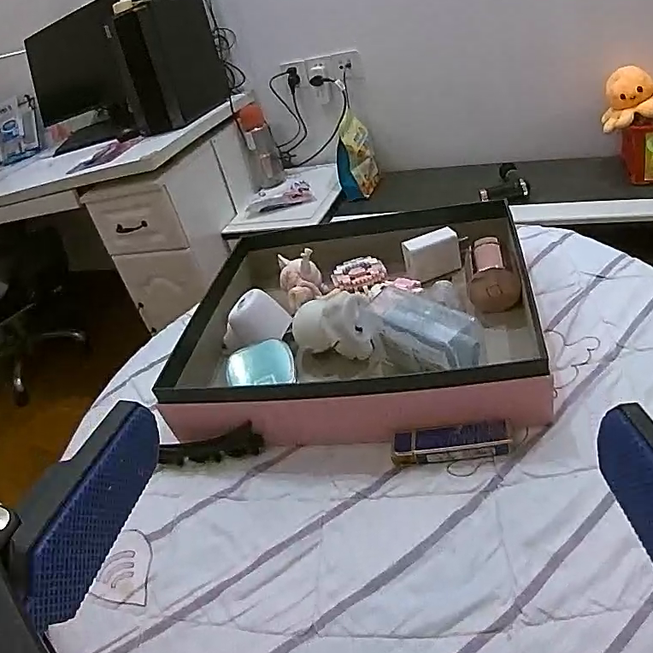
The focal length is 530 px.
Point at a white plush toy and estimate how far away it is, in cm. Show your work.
Position in the image: (330, 322)
Opposite edges: (330, 349), (339, 290)
Span in the image = sqrt((339 - 330)^2 + (349 - 290)^2) = 60 px
Physical span ≈ 4.7 cm
Depth = focal length * physical span / span in the image = 530 * 4.7 / 60 = 41.5 cm
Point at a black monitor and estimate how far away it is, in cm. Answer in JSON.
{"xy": [73, 56], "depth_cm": 148.1}
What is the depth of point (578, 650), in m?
0.191
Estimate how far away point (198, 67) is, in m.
1.393
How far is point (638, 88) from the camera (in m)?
1.137
